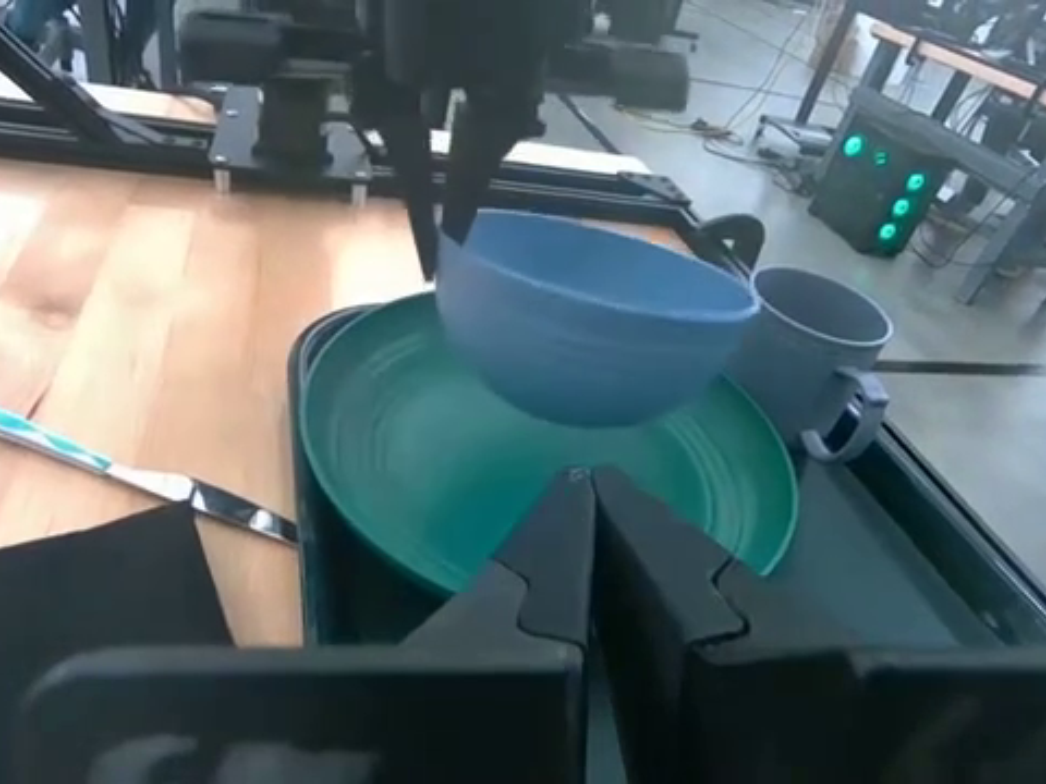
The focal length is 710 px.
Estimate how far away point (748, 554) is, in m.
0.331
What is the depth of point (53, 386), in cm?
35.6
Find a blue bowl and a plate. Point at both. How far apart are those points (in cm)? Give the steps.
Blue bowl: at (596, 323), depth ≈ 25.8 cm
Plate: at (434, 464), depth ≈ 36.5 cm
Difference across the image ≈ 9.6 cm
Depth difference = 36.5 − 25.8 = 10.7 cm
Straight-line distance = √(difference across the image² + depth difference²) = √(9.6² + 10.7²) = 14.4 cm
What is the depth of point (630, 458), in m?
0.396
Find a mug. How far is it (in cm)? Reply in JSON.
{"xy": [807, 388], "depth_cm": 40.5}
